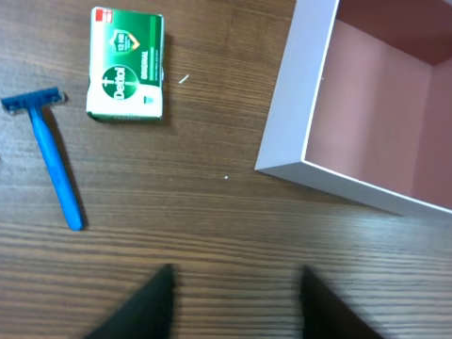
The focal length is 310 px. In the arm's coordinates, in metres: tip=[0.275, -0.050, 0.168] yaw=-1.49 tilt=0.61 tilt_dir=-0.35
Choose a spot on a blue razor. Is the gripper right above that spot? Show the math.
Blue razor: at (29, 102)
Spot straight below the gripper: (179, 225)
Error right in the image ≈ -0.118 m
Error up in the image ≈ 0.097 m
Image right, in the arm's axes = (cos(yaw), sin(yaw)) = (cos(-1.49), sin(-1.49)) = (0.081, -0.997)
Image up, in the arm's axes = (-sin(yaw), cos(yaw)) = (0.997, 0.081)
Move = error right × image right + error up × image up = -0.118 × (0.081, -0.997) + 0.097 × (0.997, 0.081) = (0.087, 0.126) m
Target = tip + move = (0.275, -0.050) + (0.087, 0.126) = (0.362, 0.076) m
Distance to move = √(0.087² + 0.126²) = 0.153 m
Lined up (within 0.02 m)? 0.153 ≥ 0.02, so no
